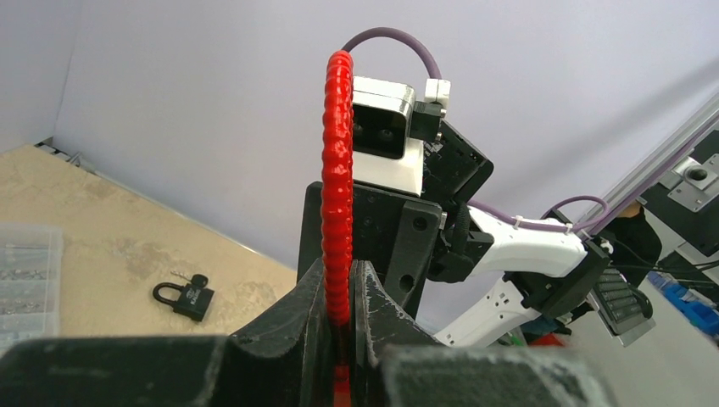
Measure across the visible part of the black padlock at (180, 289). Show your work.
True span ≈ 8.7 cm
Edge pixels: (161, 282), (209, 302)
Apparent span = √((209 − 161)² + (302 − 282)²) = 52 px
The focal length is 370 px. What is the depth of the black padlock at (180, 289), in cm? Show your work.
Distance = focal length × true span ÷ apparent span = 370 × 8.7 ÷ 52 = 61.9 cm
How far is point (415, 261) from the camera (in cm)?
20.2
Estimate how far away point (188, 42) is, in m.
0.646
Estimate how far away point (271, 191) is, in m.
0.777
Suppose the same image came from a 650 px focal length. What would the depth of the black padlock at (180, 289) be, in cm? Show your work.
Distance = focal length × true span ÷ apparent span = 650 × 8.7 ÷ 52 = 108.7 cm
